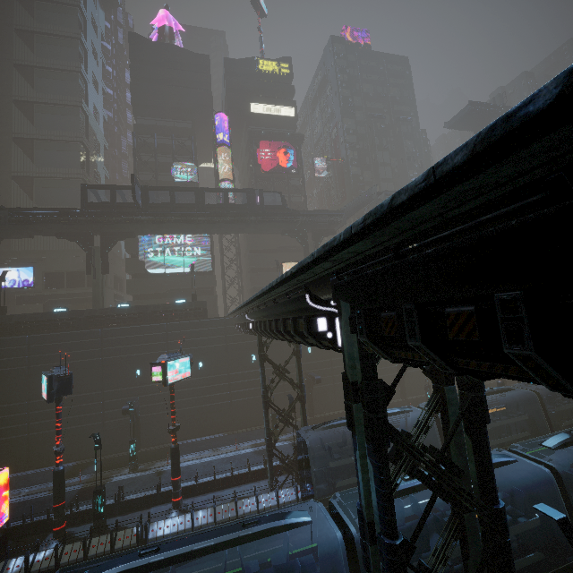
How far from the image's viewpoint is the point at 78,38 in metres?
46.5

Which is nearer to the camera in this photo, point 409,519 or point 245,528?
point 245,528

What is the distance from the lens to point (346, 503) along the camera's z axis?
1459 centimetres

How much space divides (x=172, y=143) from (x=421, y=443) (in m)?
47.2

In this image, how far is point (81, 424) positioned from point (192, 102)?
46020 mm

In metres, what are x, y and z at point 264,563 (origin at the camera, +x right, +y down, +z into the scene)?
(-1.10, 13.92, 14.39)

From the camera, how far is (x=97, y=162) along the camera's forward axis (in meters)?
50.1

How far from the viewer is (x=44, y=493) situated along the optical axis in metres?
21.3

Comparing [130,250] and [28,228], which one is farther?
[130,250]

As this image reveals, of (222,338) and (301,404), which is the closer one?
(301,404)

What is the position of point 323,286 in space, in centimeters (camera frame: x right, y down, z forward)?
(127, 2, 978)

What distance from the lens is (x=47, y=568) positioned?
14.0 meters

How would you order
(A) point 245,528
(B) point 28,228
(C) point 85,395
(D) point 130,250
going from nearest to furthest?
1. (A) point 245,528
2. (C) point 85,395
3. (B) point 28,228
4. (D) point 130,250

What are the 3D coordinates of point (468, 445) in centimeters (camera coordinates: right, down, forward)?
(426, 371, 669)

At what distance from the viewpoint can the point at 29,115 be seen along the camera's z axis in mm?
43500

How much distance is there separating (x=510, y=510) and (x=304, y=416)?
1128 centimetres

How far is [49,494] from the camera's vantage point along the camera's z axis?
69.4 feet

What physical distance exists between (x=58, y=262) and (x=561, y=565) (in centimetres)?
5425

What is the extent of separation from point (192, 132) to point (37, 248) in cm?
2839

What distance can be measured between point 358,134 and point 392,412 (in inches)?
2017

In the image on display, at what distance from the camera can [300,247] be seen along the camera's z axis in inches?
1885

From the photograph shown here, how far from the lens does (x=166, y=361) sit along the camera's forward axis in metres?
17.5

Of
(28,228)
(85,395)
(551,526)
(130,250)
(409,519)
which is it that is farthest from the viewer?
(130,250)
